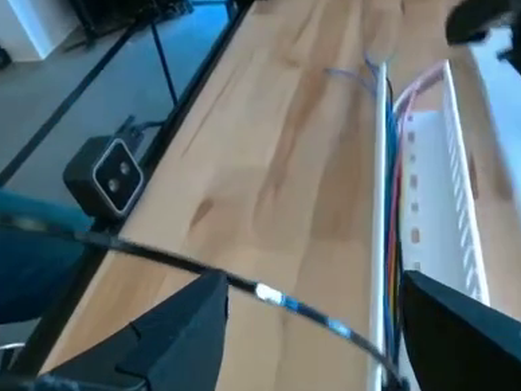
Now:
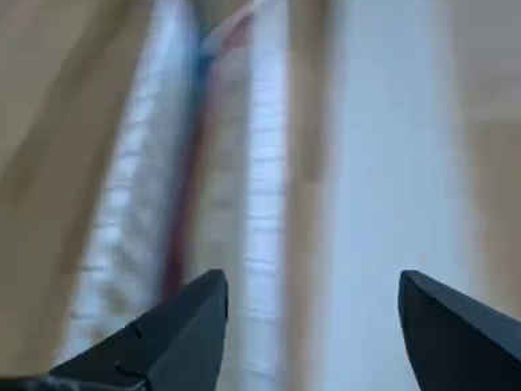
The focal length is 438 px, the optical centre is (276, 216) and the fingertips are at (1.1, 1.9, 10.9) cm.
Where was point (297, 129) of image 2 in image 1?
[478, 166]
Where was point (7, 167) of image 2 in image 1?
[266, 174]
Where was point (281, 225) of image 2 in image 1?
[472, 219]
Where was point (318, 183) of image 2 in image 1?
[511, 202]
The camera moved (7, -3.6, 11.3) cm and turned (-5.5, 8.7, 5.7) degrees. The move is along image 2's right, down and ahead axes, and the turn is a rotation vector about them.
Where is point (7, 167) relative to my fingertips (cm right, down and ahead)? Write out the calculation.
Match in image 1: (266, 174)
Lens distortion: small
With the camera's turn undone = (266, 174) rotated by (5.5, -8.7, -5.7) degrees = (192, 135)
Shift in x = 192 − 7 = 185 px
Pixels from centre = 192 − 276 = -84 px
Depth = (focal length × move right − pixels from centre × move ahead) ÷ shift = (438 × 7 − (-84) × 11.3) ÷ 185 = (3066 − (-949.2)) ÷ 185 = 4015.2 ÷ 185 = 21.7 cm
Right of the camera ≈ -13.5 cm
Down from the camera ≈ -2.4 cm
Offset = (right, down, depth) − fingertips = (-13.5, -2.4, 21.7) − (1.1, 1.9, 10.9) = (-14.6, -4.3, 10.8) cm
Between the fingers? no
